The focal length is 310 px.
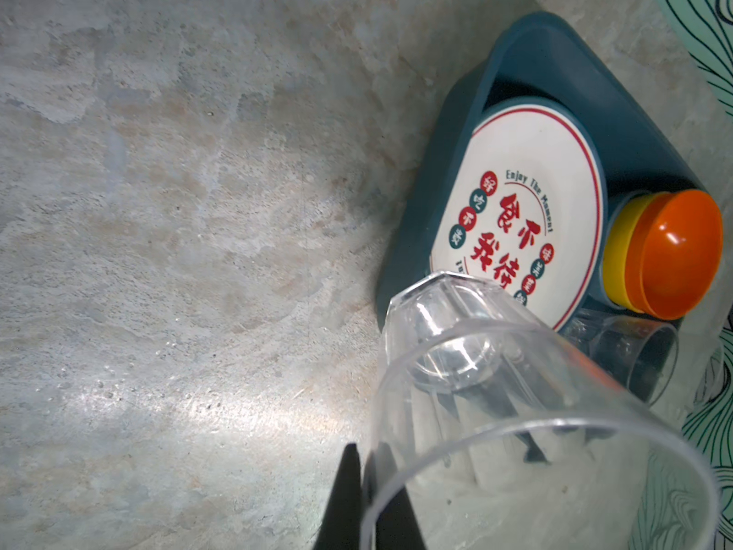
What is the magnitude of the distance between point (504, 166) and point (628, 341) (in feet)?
0.628

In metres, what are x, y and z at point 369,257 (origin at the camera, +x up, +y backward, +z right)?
(0.013, -0.253, 0.003)

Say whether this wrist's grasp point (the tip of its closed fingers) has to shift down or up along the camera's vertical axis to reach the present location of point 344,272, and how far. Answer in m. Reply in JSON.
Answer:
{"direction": "up", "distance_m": 0.054}

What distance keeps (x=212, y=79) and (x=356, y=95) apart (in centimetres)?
9.4

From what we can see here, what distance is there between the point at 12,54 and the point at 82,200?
2.69 inches

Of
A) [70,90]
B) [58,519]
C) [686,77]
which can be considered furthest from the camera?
[686,77]

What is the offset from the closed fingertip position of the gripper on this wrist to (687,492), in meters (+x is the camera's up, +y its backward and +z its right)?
(-0.011, -0.003, 0.103)

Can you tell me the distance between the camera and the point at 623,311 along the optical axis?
348 millimetres

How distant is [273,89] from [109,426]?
0.232 meters

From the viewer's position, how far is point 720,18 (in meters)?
0.358

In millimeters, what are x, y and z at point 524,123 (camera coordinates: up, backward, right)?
(111, -245, 124)

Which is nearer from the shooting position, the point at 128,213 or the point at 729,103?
the point at 128,213

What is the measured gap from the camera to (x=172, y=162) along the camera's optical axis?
0.189 metres

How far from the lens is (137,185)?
0.184m

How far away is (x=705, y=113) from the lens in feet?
1.386

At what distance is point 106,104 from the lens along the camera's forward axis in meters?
0.173

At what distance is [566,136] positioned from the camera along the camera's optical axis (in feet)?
0.858

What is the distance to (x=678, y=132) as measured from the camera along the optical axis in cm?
40.5

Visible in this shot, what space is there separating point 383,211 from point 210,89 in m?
0.137

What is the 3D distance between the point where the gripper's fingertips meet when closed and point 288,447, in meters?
0.189

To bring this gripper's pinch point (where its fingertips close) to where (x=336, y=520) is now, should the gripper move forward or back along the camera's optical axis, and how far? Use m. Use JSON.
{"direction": "back", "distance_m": 0.029}

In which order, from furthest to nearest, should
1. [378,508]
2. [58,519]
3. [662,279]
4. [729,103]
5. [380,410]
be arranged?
[729,103] → [662,279] → [58,519] → [380,410] → [378,508]

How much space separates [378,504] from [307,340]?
18.2cm

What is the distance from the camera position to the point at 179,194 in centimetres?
19.3

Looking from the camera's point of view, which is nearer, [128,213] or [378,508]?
[378,508]

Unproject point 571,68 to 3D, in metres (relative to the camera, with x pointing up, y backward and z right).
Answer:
(0.137, -0.223, 0.145)

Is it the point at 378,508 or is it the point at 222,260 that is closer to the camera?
the point at 378,508
